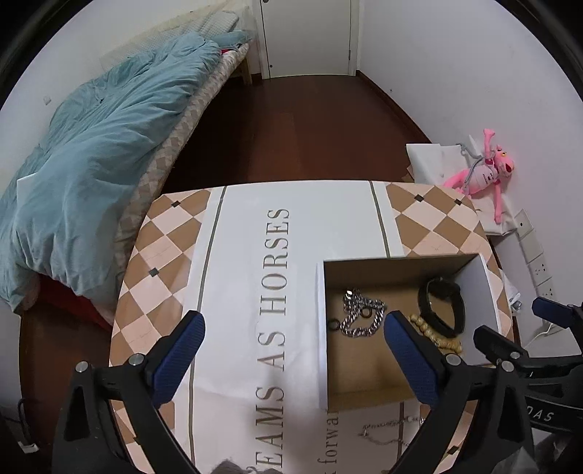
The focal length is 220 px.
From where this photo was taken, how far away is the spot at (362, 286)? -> Around 23.4 cm.
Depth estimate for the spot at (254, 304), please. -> Around 24.0 cm.
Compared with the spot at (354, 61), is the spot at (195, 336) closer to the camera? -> Yes.
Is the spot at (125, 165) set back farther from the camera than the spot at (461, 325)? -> Yes.
